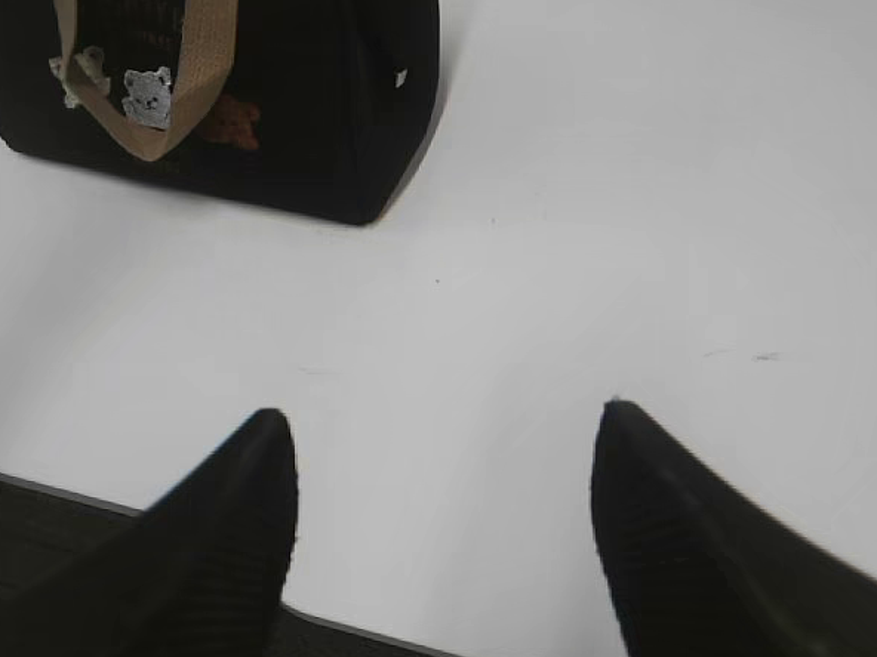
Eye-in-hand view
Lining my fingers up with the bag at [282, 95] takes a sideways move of 8.3 cm to the left.
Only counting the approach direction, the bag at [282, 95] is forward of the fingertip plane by 30.7 cm.
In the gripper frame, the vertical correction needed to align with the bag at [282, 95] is 1.7 cm up.
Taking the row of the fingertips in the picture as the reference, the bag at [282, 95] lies above it.
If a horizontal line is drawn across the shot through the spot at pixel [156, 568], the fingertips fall above it.
